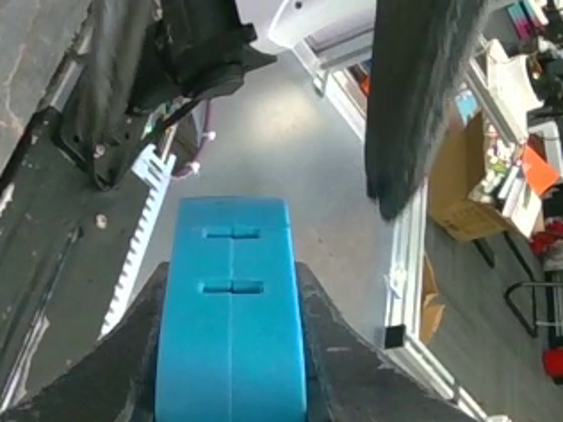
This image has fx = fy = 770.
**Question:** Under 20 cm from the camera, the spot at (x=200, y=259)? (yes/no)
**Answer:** Yes.

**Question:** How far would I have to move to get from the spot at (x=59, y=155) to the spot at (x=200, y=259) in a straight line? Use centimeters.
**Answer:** 48.6 cm.

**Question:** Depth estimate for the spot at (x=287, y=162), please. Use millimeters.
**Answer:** 841 mm.

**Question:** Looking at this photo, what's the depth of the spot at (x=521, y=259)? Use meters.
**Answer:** 4.148 m.

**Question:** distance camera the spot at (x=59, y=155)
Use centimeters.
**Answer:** 56.3 cm.

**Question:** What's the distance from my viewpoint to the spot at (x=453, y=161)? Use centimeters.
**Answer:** 326.3 cm.

